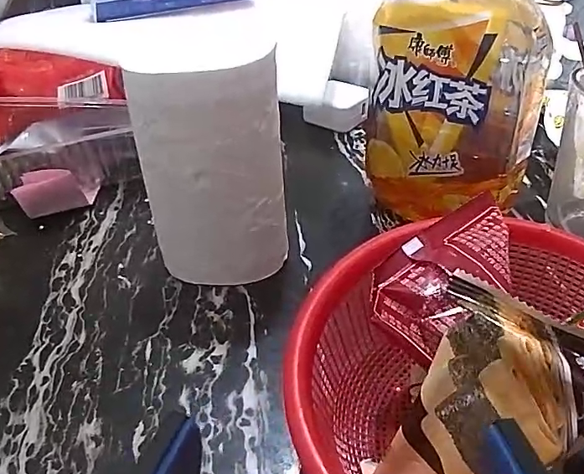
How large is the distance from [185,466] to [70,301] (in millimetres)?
213

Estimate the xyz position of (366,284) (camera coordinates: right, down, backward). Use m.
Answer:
(0.031, 0.020, -0.215)

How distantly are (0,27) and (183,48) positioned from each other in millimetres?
235

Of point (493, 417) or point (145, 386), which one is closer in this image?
point (493, 417)

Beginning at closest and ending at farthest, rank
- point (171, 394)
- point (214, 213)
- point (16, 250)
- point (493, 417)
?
point (493, 417) < point (171, 394) < point (214, 213) < point (16, 250)

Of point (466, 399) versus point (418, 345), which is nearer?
point (466, 399)

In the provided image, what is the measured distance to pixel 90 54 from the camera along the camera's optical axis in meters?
0.316

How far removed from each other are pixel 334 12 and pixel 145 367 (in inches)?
13.07

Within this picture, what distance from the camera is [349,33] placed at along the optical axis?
0.431m

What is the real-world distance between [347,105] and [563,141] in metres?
0.188

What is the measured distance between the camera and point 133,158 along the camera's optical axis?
1.228ft

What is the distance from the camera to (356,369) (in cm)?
20.7

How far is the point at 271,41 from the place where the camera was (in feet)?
0.781

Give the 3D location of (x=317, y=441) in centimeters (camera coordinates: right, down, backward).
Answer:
(0.7, 6.4, -15.2)

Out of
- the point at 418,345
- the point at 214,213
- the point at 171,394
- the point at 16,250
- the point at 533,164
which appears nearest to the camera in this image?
the point at 418,345

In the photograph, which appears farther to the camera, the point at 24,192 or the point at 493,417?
the point at 24,192

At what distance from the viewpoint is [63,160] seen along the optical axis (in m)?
0.350

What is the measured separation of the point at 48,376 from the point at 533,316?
232 mm

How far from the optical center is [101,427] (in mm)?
221

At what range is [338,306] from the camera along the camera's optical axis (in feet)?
0.666

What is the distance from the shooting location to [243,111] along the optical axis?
22.9 cm

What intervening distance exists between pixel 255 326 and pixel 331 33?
253 mm

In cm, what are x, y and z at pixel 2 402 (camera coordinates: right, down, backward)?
(-15.5, 8.2, -23.1)
